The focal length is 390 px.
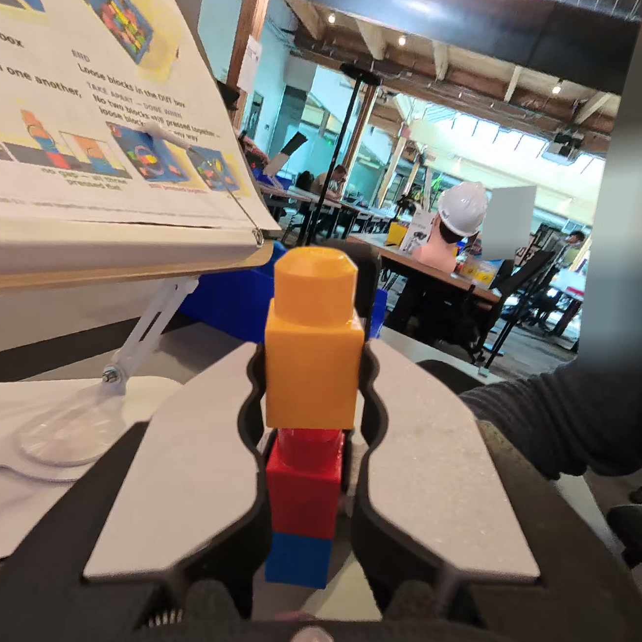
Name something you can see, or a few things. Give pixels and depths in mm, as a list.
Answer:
- red block (304, 484): 152 mm
- blue block (298, 560): 168 mm
- orange block (312, 356): 127 mm
- instruction sheet (12, 77): 193 mm

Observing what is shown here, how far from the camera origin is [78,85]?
22.7 centimetres

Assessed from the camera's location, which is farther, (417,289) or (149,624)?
(417,289)

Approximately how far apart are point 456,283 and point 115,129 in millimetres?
1720

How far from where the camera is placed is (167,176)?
0.259 meters

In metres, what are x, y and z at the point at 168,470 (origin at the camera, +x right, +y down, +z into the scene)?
(-0.031, 0.030, 0.075)

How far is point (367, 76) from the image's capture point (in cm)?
387.9

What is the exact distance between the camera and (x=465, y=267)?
78.76 inches

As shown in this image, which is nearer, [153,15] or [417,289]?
[153,15]

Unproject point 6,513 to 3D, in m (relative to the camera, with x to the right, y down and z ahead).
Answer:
(-0.184, 0.114, 0.213)

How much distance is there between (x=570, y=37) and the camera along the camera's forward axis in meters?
3.650

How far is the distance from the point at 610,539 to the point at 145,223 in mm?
535

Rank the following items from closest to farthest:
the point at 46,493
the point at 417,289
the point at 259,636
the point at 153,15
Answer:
the point at 259,636
the point at 46,493
the point at 153,15
the point at 417,289

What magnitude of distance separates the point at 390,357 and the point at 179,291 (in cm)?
23.1

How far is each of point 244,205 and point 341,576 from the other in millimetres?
289

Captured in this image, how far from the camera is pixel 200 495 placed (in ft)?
0.227

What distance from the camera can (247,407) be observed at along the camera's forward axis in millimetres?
95

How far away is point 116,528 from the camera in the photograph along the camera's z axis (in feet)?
0.206
